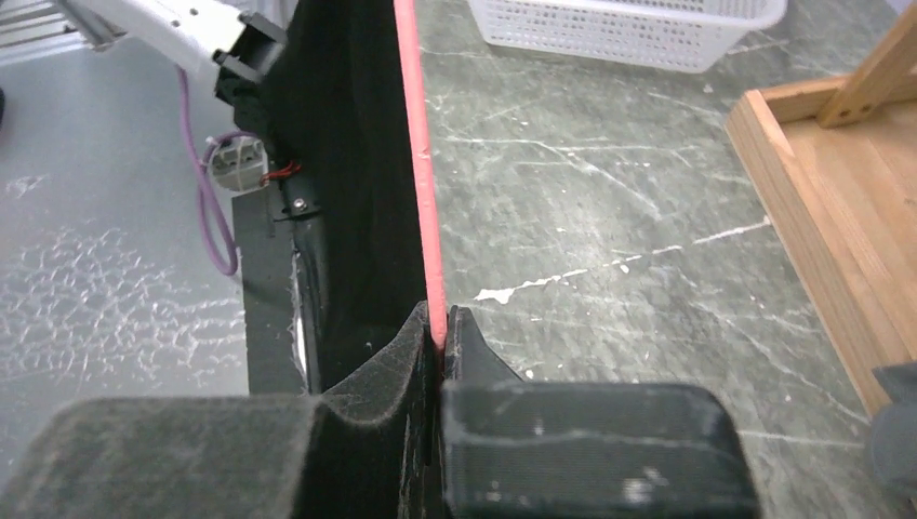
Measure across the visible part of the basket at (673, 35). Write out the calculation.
Actual span ~ 28.7 cm
Edges: (482, 36), (743, 36)
Apparent span = 743 - 482 = 261 px
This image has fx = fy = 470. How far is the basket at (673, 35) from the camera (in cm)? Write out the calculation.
Distance from the camera = focal length * actual span / apparent span = 470 * 28.7 / 261 = 51.7 cm
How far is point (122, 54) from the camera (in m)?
0.63
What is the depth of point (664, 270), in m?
0.46
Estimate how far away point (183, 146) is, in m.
0.56
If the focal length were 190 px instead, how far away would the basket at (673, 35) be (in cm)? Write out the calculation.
Distance from the camera = focal length * actual span / apparent span = 190 * 28.7 / 261 = 20.9 cm
